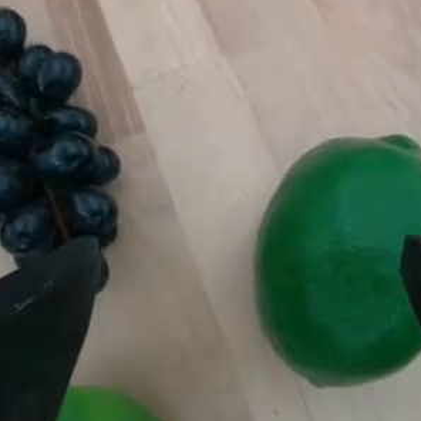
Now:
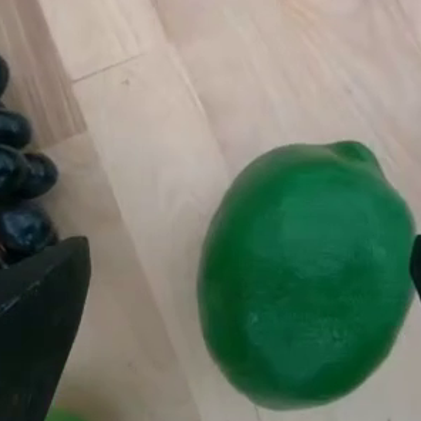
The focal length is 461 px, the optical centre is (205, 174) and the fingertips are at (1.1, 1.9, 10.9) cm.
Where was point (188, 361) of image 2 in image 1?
[237, 349]
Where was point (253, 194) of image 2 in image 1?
[312, 177]
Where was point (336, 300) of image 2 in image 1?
[390, 277]
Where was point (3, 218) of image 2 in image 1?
[74, 199]
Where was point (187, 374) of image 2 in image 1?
[235, 361]
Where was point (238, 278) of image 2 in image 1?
[298, 256]
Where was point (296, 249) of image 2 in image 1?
[354, 227]
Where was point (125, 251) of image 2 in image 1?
[178, 243]
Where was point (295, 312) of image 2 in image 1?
[353, 285]
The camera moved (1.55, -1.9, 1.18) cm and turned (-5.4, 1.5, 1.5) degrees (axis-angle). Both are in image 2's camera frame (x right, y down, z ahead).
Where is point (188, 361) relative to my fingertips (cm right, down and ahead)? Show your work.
Same point in image 1: (237, 349)
Lens distortion: small
With the camera's turn undone = (237, 349) rotated by (5.4, -1.5, -1.5) degrees = (228, 300)
Parallax in y = 300 − 361 = -61 px
Pixels from centre = 300 − 174 = 126 px
Depth = (focal length × move down − pixels from centre × move ahead) ÷ parallax = (461 × (-1.9) − 126 × 1.18) ÷ (-61) = (-875.9 − 148.68) ÷ (-61) = -1024.58 ÷ (-61) = 16.8 cm
Right of the camera = (x − centre x) × depth ÷ focal length = (188 − 205) × 16.8 ÷ 461 = -0.6 cm
Down from the camera = (y − centre y) × depth ÷ focal length = (361 − 174) × 16.8 ÷ 461 = 6.8 cm
From the fingertips = (right, down, depth) − fingertips = (-0.6, 6.8, 16.8) − (1.1, 1.9, 10.9) = (-1.7, 4.9, 5.9) cm
Between the fingers? no
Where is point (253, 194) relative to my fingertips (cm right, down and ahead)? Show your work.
Same point in image 1: (312, 177)
Lens distortion: small
With the camera's turn undone = (312, 177) rotated by (5.4, -1.5, -1.5) degrees = (299, 131)
Parallax in y = 131 − 194 = -63 px
Pixels from centre = 131 − 174 = -43 px
Depth = (focal length × move down − pixels from centre × move ahead) ÷ parallax = (461 × (-1.9) − (-43) × 1.18) ÷ (-63) = (-875.9 − (-50.74)) ÷ (-63) = -825.16 ÷ (-63) = 13.1 cm
Right of the camera = (x − centre x) × depth ÷ focal length = (253 − 205) × 13.1 ÷ 461 = 1.4 cm
Down from the camera = (y − centre y) × depth ÷ focal length = (194 − 174) × 13.1 ÷ 461 = 0.6 cm
From the fingertips = (right, down, depth) − fingertips = (1.4, 0.6, 13.1) − (1.1, 1.9, 10.9) = (0.3, -1.3, 2.2) cm
Between the fingers? no
